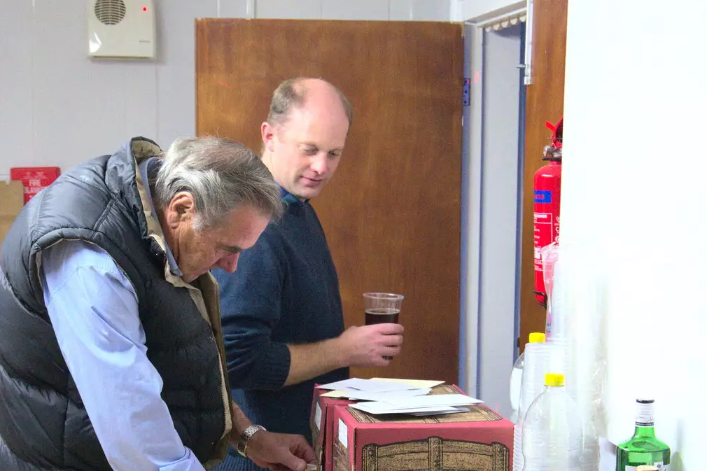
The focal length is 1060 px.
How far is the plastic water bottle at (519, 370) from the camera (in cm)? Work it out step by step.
Edges: (542, 333), (513, 422)
Physical size ≈ 17.4 cm
Size in the image = √((542 − 513)² + (422 − 333)²) = 94 px
Distance = focal length × physical size ÷ size in the image = 1060 × 17.4 ÷ 94 = 196.2 cm
